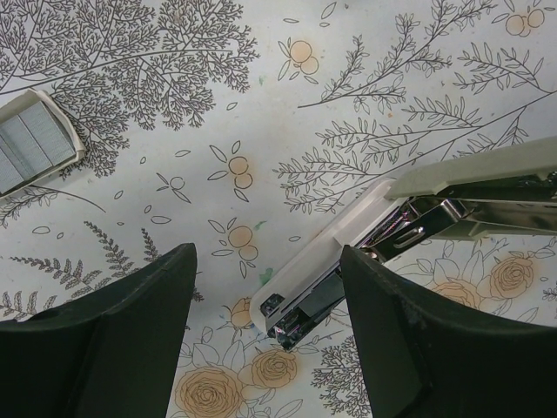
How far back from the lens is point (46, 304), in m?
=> Around 0.179 m.
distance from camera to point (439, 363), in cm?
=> Its depth is about 6.4 cm.
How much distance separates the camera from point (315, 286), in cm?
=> 15.7 cm.
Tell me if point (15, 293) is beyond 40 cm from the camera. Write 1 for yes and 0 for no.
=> 0
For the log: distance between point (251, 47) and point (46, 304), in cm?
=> The distance is about 16.8 cm.
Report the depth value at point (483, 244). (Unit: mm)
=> It's 188 mm away.
